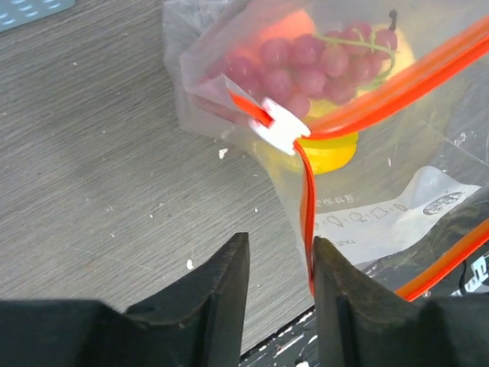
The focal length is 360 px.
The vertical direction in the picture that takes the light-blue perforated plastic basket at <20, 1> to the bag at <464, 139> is down.
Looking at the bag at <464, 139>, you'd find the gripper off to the left in this shot.
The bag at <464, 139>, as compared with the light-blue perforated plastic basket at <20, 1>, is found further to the right in the image.
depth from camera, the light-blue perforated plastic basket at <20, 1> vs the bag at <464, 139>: closer
